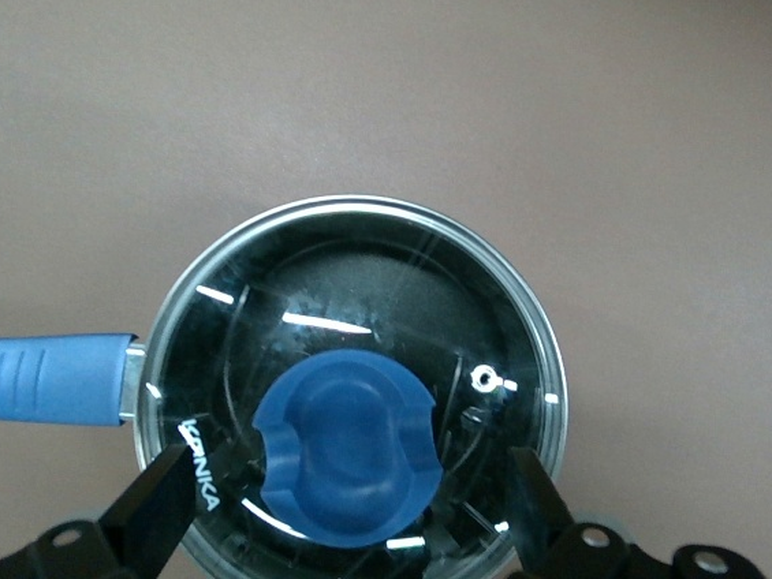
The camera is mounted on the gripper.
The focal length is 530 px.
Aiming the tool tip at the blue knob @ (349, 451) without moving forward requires 1 millimetre to the left and 2 millimetres up.
